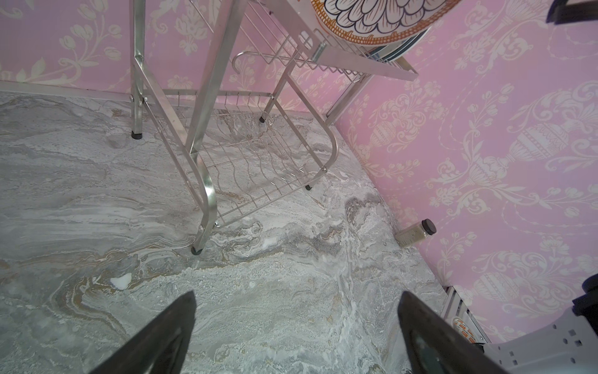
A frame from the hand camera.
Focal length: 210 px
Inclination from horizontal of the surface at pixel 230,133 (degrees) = 1
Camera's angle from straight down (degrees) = 49
